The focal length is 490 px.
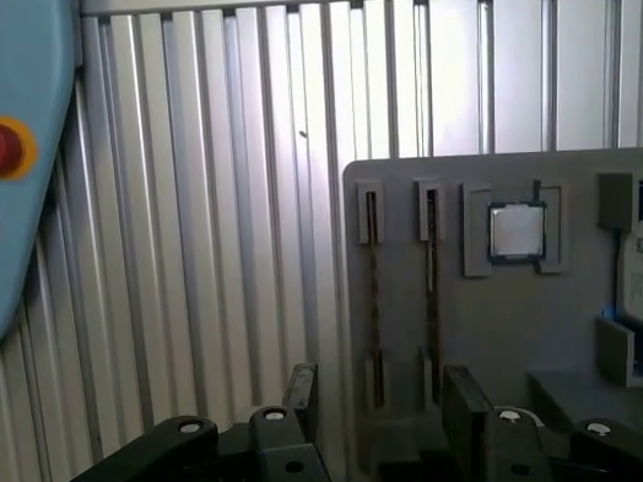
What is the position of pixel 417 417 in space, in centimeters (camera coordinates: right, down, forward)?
(6.5, 11.9, 32.1)

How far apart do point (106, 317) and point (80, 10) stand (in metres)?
0.199

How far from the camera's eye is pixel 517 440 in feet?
0.311

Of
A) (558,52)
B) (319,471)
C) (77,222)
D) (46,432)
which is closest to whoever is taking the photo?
(319,471)

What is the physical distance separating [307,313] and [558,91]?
215mm

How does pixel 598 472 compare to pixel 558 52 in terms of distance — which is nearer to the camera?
pixel 598 472

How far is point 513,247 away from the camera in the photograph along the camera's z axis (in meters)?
0.291

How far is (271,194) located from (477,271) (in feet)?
0.460

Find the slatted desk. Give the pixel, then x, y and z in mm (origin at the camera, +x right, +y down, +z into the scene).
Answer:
(199, 191), at (-79, -32, 321)

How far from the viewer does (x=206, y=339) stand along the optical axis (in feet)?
1.098

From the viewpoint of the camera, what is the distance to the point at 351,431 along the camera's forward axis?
0.335m

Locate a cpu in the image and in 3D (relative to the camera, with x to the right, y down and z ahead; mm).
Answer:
[517, 232], at (120, -5, 290)

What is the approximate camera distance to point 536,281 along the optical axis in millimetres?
303

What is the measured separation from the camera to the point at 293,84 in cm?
30.8

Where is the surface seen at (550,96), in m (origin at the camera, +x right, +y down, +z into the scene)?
(0.143, -0.091, 0.296)

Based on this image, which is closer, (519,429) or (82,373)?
(519,429)

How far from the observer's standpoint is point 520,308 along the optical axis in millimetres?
307

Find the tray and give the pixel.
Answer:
(566, 352)

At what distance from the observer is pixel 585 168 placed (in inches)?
11.52

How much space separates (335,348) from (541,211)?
159 millimetres
